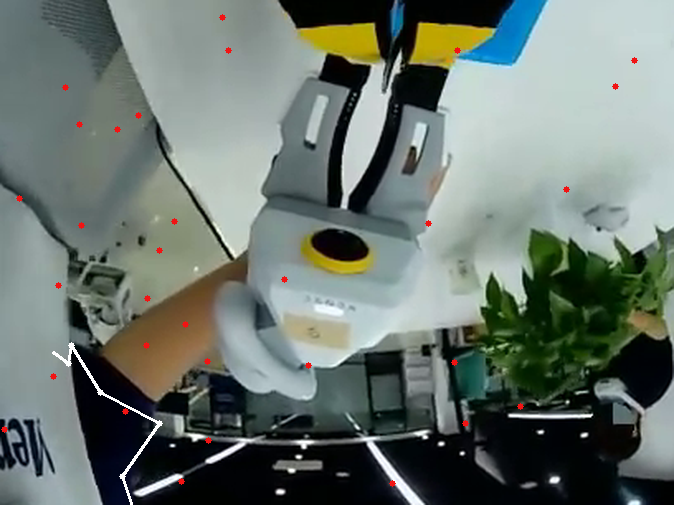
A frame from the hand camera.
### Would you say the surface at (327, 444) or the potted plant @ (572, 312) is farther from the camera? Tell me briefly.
Farther: the surface at (327, 444)

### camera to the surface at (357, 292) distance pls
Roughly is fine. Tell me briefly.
122 mm or so.

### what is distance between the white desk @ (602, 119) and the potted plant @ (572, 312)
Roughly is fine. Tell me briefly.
approx 276 mm

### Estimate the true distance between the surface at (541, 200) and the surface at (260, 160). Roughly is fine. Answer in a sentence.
The distance is about 465 mm.

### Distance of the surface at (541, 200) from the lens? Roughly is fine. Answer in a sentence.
I'd say 525 mm.

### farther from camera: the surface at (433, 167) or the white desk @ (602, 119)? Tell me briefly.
The white desk @ (602, 119), by depth.

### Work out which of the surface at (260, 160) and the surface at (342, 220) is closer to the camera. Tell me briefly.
Should be the surface at (342, 220).

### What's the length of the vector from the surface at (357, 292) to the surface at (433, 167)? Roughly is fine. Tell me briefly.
Looks like 82 mm.

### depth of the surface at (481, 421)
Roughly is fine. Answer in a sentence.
I'd say 1676 mm.

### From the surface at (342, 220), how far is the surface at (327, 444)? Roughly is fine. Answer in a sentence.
That's roughly 6414 mm.

